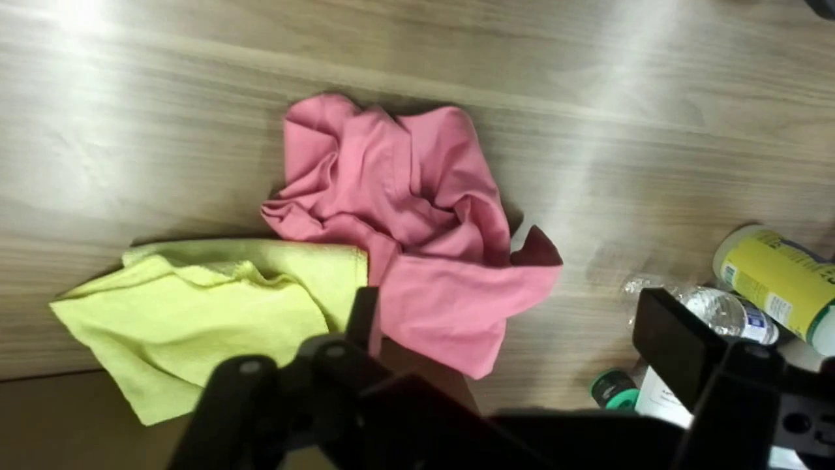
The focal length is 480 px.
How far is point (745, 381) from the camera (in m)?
0.097
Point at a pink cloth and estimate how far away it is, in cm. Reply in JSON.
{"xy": [389, 193], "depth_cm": 32.1}
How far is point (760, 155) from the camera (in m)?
0.435
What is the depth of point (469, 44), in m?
0.316
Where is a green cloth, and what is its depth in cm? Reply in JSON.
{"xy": [207, 301], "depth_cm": 32.4}
